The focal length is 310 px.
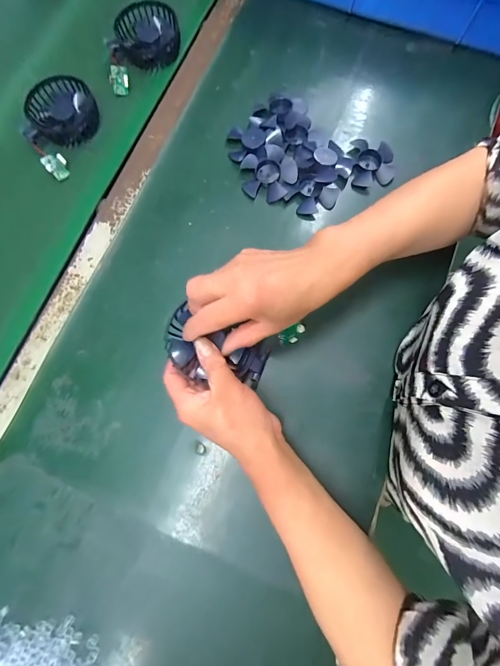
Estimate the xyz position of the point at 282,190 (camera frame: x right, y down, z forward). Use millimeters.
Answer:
(41, -179, 395)

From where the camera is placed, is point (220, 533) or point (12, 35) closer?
point (220, 533)

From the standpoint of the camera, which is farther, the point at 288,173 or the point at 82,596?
the point at 288,173

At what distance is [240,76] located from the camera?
0.446 m

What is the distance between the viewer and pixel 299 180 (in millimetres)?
405

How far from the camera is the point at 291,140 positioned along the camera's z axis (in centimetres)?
42.0

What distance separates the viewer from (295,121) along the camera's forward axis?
414 mm

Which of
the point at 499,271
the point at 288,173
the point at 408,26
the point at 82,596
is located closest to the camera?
the point at 499,271

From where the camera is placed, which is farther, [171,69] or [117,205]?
[171,69]

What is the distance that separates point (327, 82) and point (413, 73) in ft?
0.415

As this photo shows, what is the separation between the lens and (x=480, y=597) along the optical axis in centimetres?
18.3

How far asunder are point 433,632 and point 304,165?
475 mm

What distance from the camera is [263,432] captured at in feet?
0.888

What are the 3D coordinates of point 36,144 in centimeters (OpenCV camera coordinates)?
(-28.1, -24.8, 41.4)

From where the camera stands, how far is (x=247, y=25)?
18.04 inches

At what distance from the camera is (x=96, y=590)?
1.039 feet

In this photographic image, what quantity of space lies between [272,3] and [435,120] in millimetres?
303

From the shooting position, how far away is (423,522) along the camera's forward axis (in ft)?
0.753

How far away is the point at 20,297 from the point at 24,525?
316 millimetres

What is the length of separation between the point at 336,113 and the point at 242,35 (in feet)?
0.605

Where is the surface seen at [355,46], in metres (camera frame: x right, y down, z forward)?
(0.155, -0.421, 0.462)

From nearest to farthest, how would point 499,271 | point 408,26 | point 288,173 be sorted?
point 499,271 < point 288,173 < point 408,26

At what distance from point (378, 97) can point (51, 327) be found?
0.531 metres
